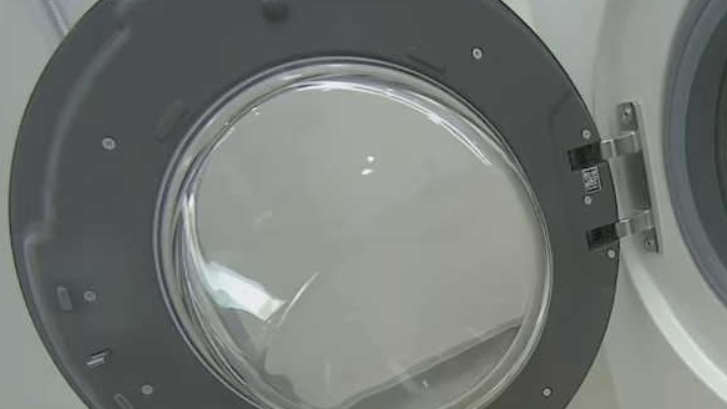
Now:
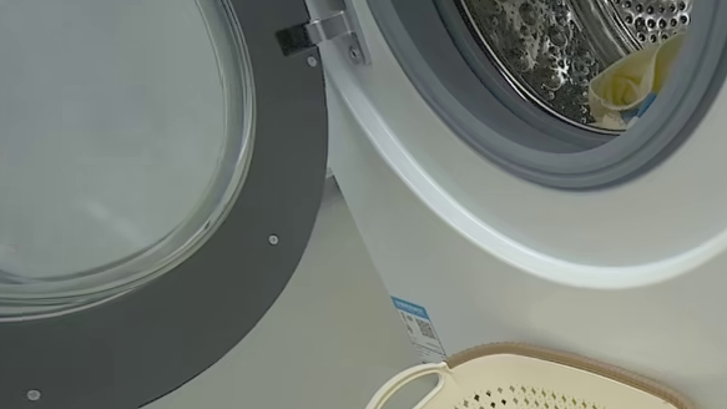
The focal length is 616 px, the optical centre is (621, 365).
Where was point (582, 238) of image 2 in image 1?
out of view
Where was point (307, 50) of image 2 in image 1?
[610, 244]
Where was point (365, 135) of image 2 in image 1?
[643, 305]
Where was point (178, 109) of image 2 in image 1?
[517, 290]
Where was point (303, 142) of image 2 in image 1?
[598, 313]
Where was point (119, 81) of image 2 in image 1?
[482, 270]
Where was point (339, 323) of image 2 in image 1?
out of view
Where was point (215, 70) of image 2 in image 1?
[548, 259]
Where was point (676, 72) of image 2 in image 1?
out of view
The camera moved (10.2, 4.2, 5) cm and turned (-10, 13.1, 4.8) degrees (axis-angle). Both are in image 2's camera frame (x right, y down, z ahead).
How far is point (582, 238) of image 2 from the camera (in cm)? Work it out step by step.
Match in image 1: out of view, so can't triangulate
Depth: about 51.0 cm
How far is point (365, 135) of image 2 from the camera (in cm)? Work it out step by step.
Match in image 1: (643, 305)
Lens distortion: small
With the camera's turn undone = (643, 305) rotated by (10, -13.1, -4.8) degrees = (489, 195)
Shift in x = 489 - 365 = 124 px
Pixels from centre = 489 - 621 = -132 px
Depth = (focal length * move right - pixels from centre * move ahead) / shift = (616 * 10.2 - (-132) * 5) / 124 = (6283.2 - (-660)) / 124 = 6943.2 / 124 = 56.0 cm
